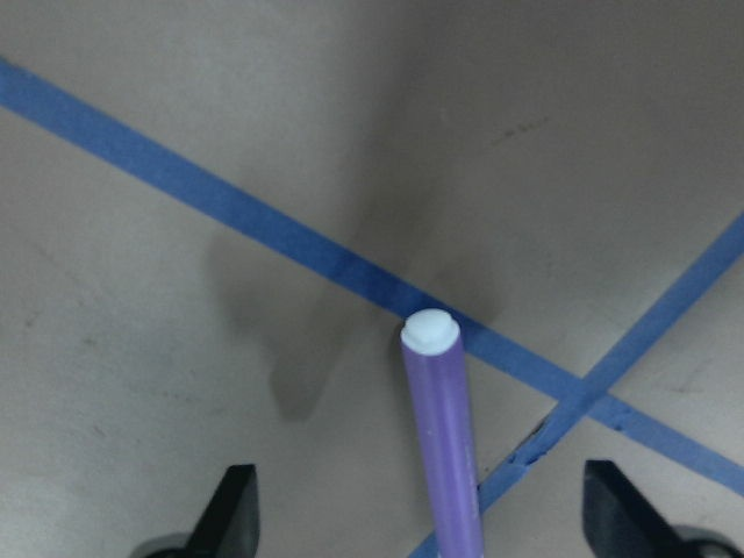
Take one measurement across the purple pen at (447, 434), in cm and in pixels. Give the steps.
Physical span ≈ 1.5 cm
Edge pixels: (419, 439), (471, 430)
Apparent span = sqrt((471 - 419)^2 + (439 - 430)^2) = 53 px
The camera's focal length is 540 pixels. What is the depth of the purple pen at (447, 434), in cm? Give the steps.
Distance = focal length * physical span / apparent span = 540 * 1.5 / 53 = 15.3 cm
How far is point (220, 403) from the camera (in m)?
0.158
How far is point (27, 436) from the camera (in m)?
0.159
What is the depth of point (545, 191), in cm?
13.4
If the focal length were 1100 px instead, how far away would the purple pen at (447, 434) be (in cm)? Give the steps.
Distance = focal length * physical span / apparent span = 1100 * 1.5 / 53 = 31.1 cm
